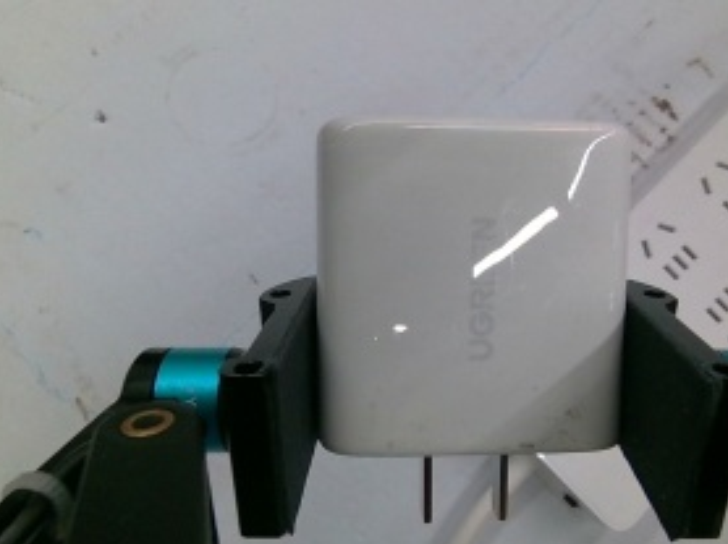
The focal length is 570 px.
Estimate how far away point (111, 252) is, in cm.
24.1
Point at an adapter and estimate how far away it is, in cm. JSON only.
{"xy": [475, 207], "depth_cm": 8.8}
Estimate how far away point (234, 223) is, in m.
0.250
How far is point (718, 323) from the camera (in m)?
0.236
